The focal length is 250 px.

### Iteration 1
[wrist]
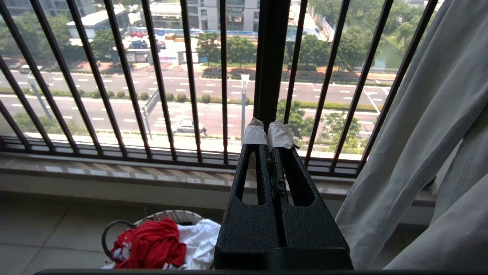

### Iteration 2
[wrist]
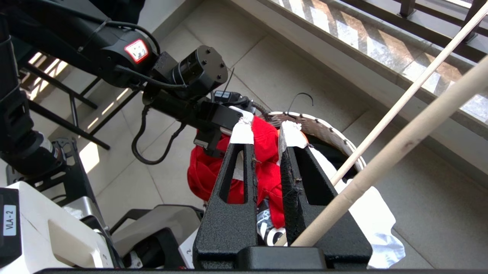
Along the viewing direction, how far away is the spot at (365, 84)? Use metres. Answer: 0.718 meters.
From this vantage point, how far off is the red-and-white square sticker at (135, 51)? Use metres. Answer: 0.308 meters.
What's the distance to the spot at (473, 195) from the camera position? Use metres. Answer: 0.620 meters.
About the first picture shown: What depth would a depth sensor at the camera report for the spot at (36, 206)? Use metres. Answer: 1.325 meters.
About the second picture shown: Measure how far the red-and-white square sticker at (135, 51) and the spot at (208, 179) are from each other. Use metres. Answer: 0.282 meters.
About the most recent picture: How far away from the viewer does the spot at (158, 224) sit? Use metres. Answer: 0.719 meters.
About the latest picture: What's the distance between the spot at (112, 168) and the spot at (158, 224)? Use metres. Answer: 0.715 meters.
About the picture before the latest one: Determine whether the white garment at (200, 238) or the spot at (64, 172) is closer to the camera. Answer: The white garment at (200, 238).
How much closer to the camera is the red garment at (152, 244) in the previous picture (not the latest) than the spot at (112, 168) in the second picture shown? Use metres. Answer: 0.475 meters.
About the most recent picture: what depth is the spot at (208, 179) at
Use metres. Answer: 0.505 meters.
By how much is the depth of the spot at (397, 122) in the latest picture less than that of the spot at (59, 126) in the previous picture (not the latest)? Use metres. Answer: 0.449 meters.
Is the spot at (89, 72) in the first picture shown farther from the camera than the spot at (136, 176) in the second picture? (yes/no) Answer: No.
